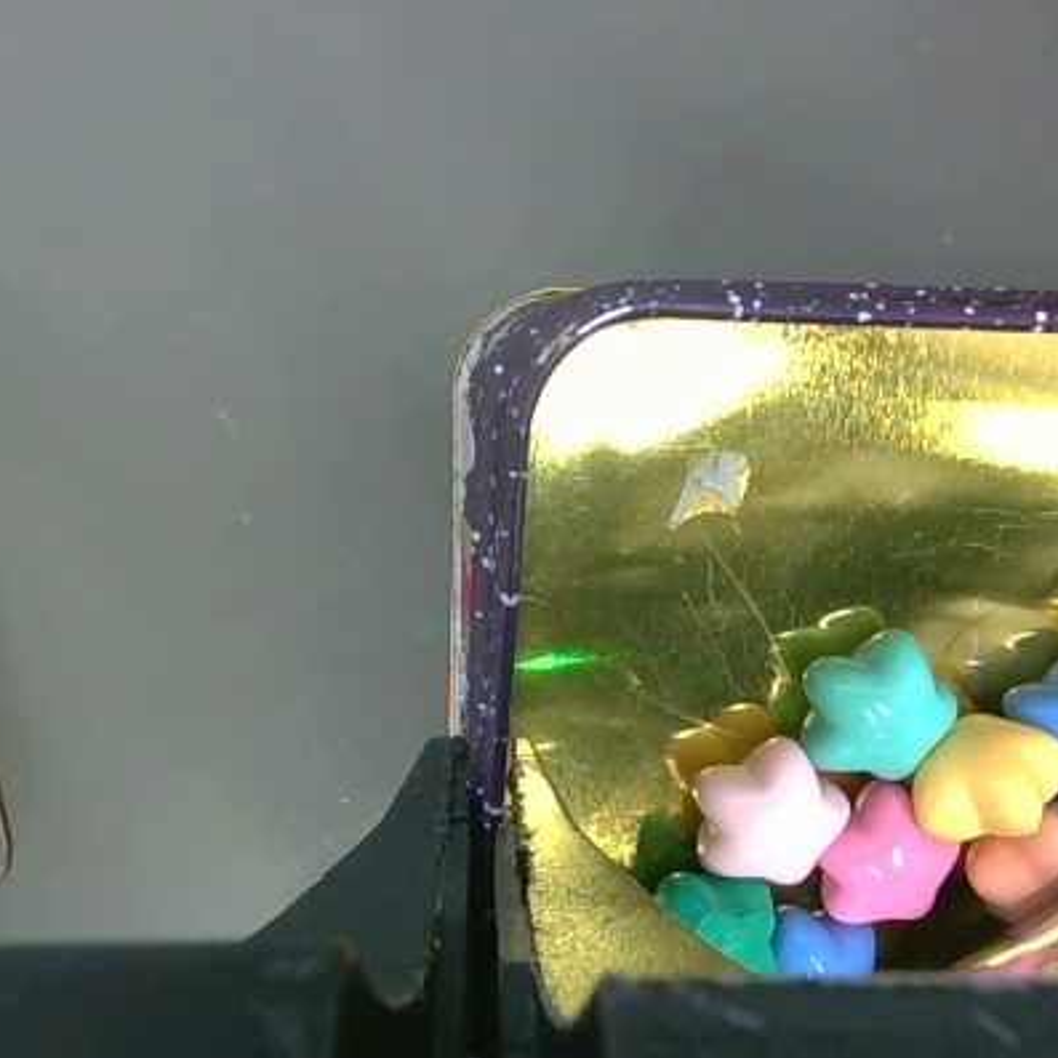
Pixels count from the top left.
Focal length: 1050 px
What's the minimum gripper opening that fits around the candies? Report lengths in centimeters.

2.2 cm

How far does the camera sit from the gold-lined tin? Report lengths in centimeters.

14.8 cm

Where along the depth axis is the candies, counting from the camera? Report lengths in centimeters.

15.8 cm

